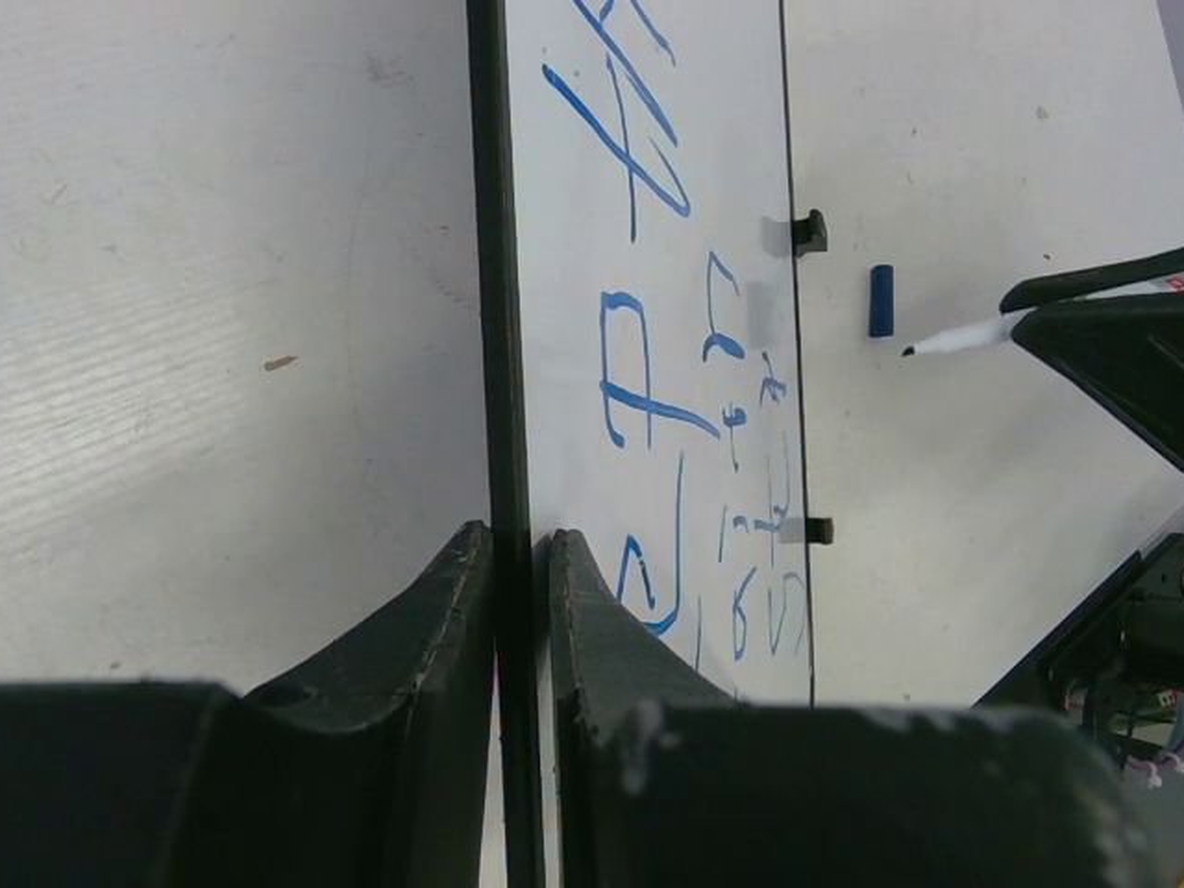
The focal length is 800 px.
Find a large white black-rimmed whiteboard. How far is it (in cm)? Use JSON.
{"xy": [644, 82], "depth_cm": 20.6}
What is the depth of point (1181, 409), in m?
0.26
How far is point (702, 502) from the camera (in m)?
0.24
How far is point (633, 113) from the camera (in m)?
0.20
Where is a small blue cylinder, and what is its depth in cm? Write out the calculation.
Pixel: (885, 269)
Edges: (880, 265), (880, 337)
Apparent size = 337 - 265 = 72 px
True size ≈ 4.1 cm
Distance = focal length × true size / apparent size = 800 × 4.1 / 72 = 45.6 cm
